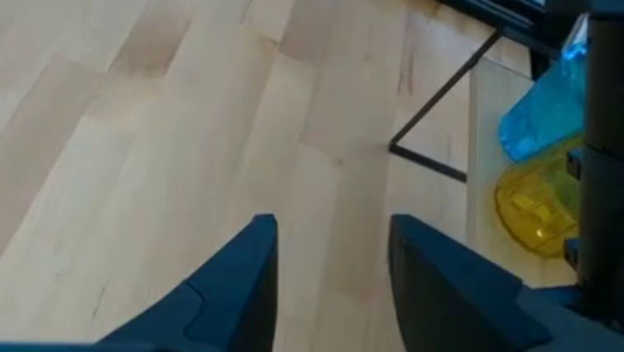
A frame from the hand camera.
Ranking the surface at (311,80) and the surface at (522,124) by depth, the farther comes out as the surface at (311,80).
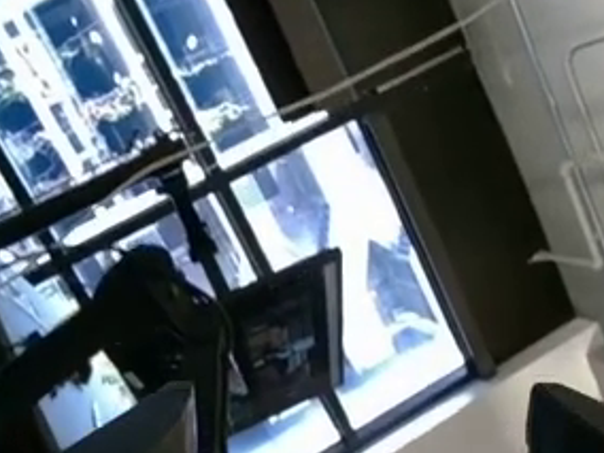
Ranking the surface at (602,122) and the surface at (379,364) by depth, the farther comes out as the surface at (379,364).
